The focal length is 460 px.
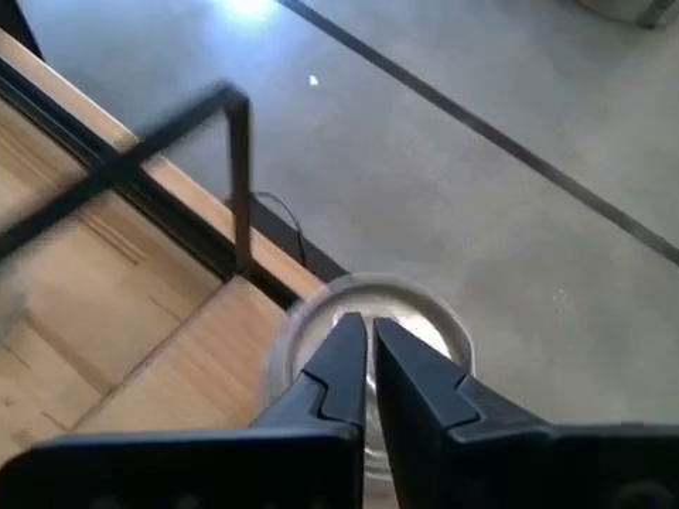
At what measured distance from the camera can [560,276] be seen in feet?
4.836

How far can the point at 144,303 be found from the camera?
292 mm

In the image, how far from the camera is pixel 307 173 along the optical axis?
1.486 meters

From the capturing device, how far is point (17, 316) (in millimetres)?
266

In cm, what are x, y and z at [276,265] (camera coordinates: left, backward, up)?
(4.2, -30.7, -0.7)

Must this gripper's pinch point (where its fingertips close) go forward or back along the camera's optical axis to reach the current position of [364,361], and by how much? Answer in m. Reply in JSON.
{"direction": "back", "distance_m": 0.030}

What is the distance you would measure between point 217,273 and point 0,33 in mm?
273

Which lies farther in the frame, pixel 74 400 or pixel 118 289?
pixel 118 289

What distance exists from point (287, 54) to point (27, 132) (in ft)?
5.083

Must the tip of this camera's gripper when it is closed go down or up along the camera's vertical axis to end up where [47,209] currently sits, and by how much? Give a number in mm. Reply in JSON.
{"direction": "up", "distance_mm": 30}

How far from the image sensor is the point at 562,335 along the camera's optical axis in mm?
1370

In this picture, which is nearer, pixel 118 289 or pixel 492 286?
pixel 118 289

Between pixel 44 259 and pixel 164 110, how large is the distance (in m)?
1.360

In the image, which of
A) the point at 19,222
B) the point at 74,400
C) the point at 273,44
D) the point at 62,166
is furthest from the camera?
the point at 273,44

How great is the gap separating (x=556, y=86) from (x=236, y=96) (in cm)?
211.8

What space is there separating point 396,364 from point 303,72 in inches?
69.76

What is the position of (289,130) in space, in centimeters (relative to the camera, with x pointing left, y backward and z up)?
(17.0, -155.8, 41.9)

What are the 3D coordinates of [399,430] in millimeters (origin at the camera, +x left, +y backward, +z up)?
(-10, -79, -30)

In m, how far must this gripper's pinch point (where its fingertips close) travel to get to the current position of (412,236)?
1.351

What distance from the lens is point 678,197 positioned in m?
1.754

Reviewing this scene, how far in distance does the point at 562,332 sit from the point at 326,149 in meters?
0.940

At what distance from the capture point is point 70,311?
281 millimetres

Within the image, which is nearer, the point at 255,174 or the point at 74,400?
the point at 74,400

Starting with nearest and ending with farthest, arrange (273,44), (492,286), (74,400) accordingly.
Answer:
(74,400)
(492,286)
(273,44)

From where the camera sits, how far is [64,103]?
13.29 inches

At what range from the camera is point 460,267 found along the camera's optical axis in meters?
1.420

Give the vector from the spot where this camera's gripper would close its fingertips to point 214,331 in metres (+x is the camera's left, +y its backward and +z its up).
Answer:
(0.077, -0.138, -0.023)
